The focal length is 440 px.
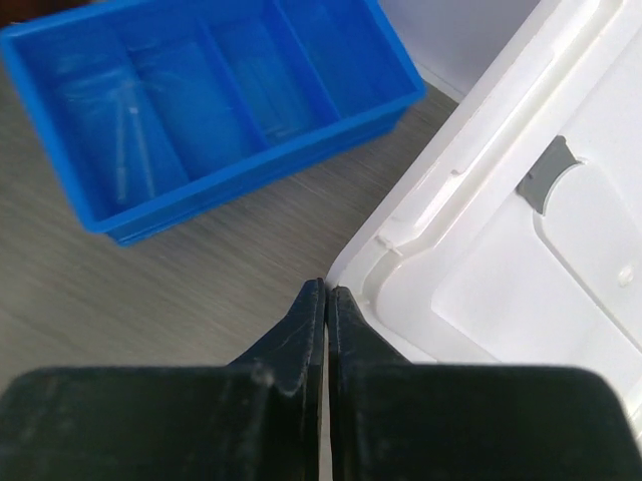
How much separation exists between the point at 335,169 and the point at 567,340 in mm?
346

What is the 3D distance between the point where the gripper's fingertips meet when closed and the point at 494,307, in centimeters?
7.3

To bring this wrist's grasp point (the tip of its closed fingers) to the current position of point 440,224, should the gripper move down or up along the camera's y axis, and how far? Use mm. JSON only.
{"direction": "up", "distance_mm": 23}

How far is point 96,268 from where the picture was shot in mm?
429

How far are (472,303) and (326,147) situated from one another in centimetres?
31.0

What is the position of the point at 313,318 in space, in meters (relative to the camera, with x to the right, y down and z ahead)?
(-0.002, 0.019, 0.105)

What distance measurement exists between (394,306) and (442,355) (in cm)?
3.4

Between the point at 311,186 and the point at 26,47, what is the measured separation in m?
0.291

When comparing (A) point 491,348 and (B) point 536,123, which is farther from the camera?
(A) point 491,348

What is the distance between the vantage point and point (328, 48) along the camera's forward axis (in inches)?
20.67

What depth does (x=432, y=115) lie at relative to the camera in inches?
21.26

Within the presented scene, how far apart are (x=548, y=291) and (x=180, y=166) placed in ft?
1.253

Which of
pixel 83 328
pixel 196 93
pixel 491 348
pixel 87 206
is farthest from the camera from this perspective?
pixel 196 93

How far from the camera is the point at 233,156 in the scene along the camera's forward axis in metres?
0.473

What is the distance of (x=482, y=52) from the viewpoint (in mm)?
501

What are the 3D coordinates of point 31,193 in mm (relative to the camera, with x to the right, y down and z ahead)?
(-284, -46, 432)

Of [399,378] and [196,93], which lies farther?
[196,93]

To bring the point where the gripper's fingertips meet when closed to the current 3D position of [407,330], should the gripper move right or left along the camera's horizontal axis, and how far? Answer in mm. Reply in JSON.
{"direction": "right", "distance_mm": 30}

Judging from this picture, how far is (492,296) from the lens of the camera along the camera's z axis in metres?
0.172

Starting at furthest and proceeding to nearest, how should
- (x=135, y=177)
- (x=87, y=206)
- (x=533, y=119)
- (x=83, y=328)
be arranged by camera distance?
(x=135, y=177) > (x=83, y=328) > (x=87, y=206) > (x=533, y=119)

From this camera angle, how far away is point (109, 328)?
1.380ft

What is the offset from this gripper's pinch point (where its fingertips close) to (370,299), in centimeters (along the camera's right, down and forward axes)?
(1.5, 0.3, 0.0)

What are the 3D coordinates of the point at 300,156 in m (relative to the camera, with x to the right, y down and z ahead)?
(-0.020, -0.084, 0.436)

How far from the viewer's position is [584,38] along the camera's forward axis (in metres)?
0.143

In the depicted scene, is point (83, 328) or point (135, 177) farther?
point (135, 177)

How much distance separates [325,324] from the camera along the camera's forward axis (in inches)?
4.27

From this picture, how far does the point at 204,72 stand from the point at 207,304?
256 mm
